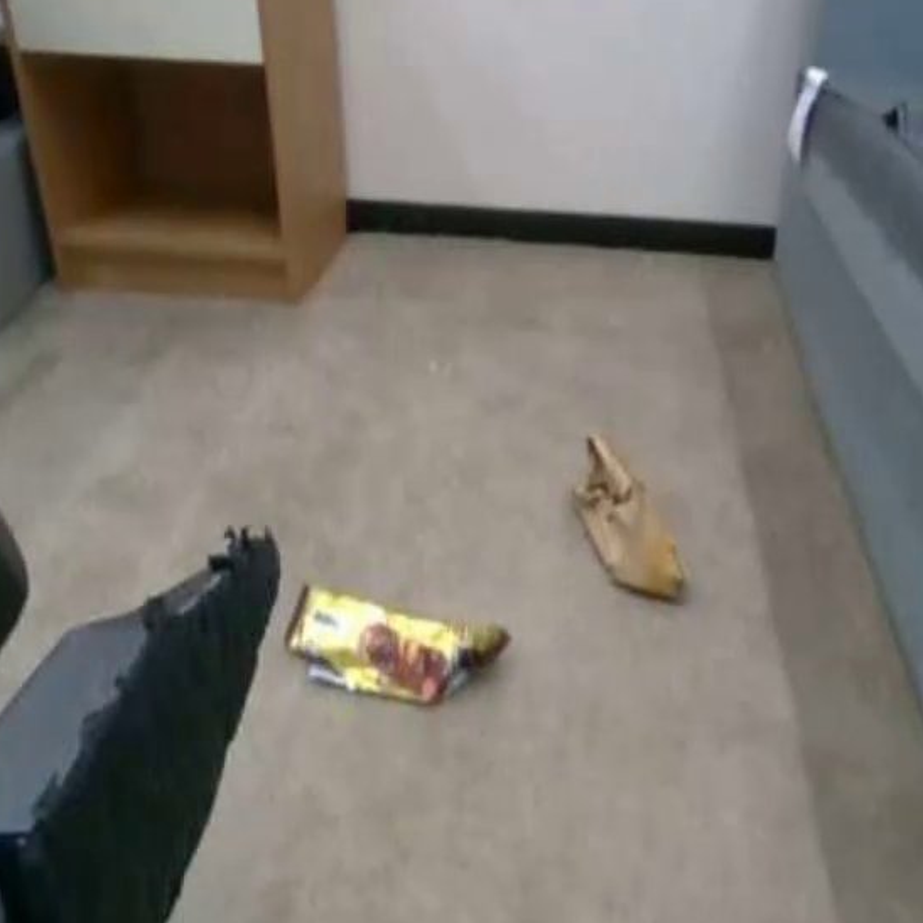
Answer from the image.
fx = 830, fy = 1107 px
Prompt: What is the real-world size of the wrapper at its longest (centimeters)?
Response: I'd guess 17.8 cm.

